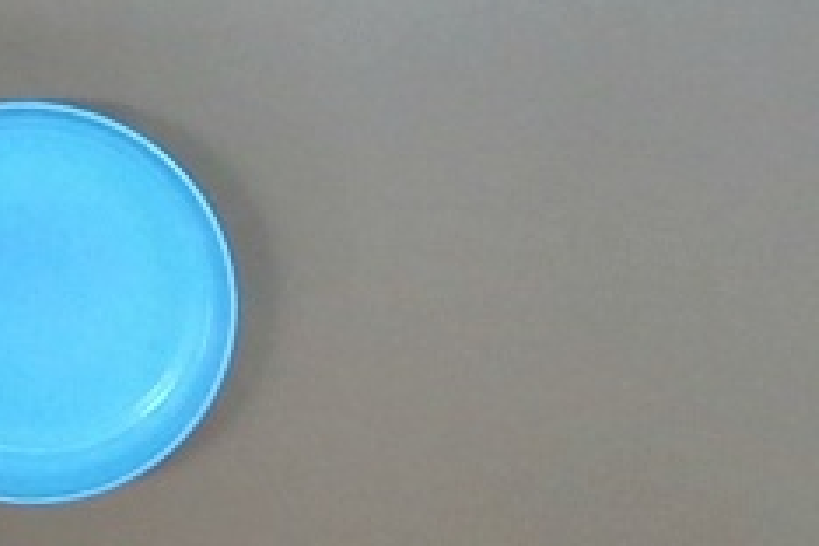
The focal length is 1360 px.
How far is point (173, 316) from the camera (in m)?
0.658
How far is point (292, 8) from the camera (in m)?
0.647
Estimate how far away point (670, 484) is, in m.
0.684
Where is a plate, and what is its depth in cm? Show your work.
Location: (29, 299)
Edges: (28, 103), (28, 502)
Size in pixels = 502 - 103 = 399 px
Physical size ≈ 19.6 cm
Distance from the camera = focal length × physical size / size in pixels = 1360 × 19.6 / 399 = 66.8 cm
